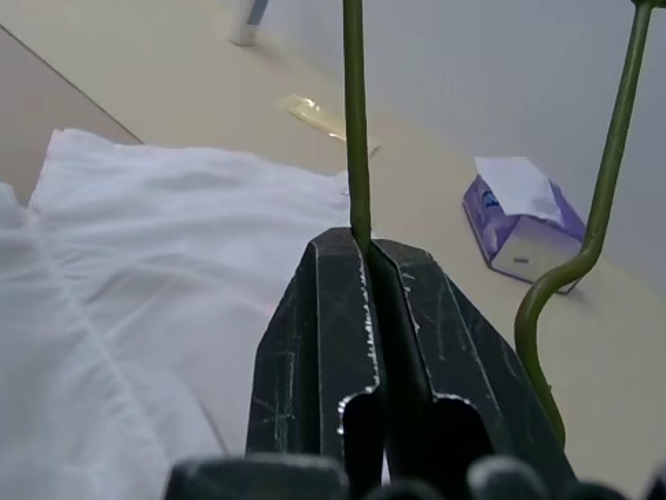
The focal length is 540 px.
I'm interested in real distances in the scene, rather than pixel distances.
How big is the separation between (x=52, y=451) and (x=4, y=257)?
119mm

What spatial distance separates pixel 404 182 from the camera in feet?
1.96

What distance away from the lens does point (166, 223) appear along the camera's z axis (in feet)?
1.15

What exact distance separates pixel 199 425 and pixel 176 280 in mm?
94

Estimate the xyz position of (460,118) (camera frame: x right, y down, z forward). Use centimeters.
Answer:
(15.9, -16.4, 67.6)

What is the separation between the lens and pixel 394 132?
2.367ft

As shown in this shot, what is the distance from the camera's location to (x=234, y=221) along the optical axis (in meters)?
0.38

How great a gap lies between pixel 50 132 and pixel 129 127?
0.07 m

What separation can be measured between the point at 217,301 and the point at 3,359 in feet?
0.36

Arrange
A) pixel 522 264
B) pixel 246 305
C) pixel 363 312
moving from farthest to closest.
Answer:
1. pixel 522 264
2. pixel 246 305
3. pixel 363 312

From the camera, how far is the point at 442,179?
0.65 meters

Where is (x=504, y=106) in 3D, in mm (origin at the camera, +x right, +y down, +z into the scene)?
(204, -172, 645)

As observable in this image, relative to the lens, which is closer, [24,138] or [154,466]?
[154,466]

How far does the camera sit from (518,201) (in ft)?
1.67

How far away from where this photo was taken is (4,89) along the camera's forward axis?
43.5 cm

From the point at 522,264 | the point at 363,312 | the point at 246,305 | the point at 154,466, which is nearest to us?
the point at 363,312

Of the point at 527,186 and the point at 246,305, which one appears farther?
the point at 527,186

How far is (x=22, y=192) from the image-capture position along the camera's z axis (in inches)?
13.03

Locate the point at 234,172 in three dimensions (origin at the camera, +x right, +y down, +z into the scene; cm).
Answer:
(-8.1, -6.4, 44.3)

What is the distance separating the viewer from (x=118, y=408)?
0.773 ft

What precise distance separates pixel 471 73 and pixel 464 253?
0.26m

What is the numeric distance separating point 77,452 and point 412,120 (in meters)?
0.59

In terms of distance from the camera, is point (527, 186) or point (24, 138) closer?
point (24, 138)
